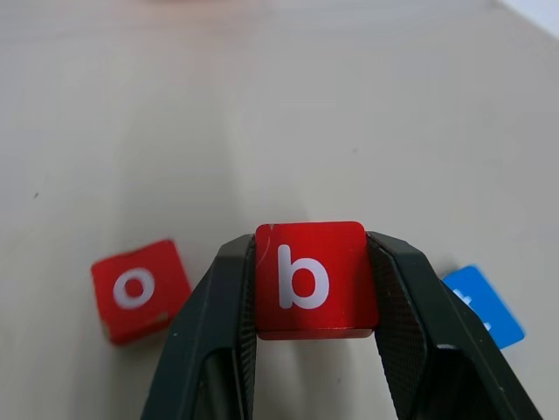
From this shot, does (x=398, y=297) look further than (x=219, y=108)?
No

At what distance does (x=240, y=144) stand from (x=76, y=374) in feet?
0.39

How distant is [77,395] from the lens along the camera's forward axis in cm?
10.8

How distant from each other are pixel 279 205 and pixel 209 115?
7.1cm

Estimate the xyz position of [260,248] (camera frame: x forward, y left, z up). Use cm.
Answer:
(9.3, 0.4, -1.0)

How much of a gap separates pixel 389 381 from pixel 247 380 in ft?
0.11

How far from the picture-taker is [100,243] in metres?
0.14

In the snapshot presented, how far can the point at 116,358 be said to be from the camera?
0.374 feet

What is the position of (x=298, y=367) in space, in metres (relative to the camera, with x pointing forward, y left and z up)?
(0.115, -0.008, -0.053)

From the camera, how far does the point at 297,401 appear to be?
0.358ft

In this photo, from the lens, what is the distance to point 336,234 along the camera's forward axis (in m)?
0.09

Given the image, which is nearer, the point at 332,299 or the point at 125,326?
the point at 332,299

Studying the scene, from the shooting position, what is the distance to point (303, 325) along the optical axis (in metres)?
0.08

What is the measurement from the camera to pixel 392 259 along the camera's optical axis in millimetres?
77

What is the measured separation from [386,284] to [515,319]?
0.07 metres

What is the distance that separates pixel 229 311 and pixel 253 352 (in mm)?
17

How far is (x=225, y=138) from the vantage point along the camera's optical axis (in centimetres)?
18.0

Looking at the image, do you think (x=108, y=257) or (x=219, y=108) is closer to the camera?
(x=108, y=257)

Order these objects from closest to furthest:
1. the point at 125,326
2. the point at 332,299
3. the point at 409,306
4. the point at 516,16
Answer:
the point at 409,306 → the point at 332,299 → the point at 125,326 → the point at 516,16

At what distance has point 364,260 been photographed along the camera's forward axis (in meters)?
0.09

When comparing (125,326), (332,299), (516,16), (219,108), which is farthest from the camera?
(516,16)

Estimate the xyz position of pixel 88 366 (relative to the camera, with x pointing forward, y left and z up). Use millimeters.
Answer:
(112, 62, -52)
